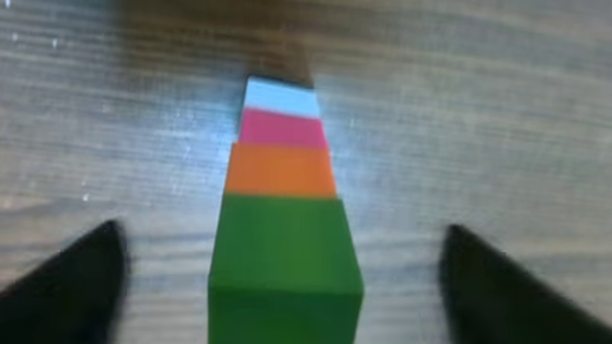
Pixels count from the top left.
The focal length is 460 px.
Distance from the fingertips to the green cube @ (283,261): 18 mm.
